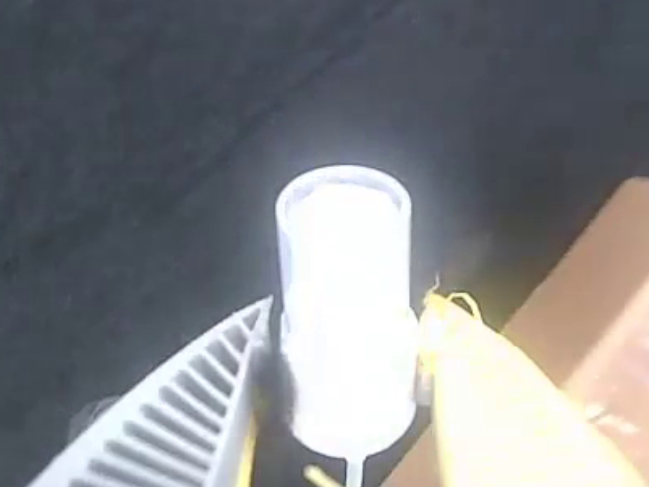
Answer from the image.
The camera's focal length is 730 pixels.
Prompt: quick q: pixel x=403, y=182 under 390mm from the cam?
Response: yep

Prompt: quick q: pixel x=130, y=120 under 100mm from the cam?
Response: nope

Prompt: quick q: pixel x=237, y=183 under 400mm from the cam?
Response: yep

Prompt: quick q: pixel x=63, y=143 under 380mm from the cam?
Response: yep

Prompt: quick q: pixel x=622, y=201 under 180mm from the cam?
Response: nope

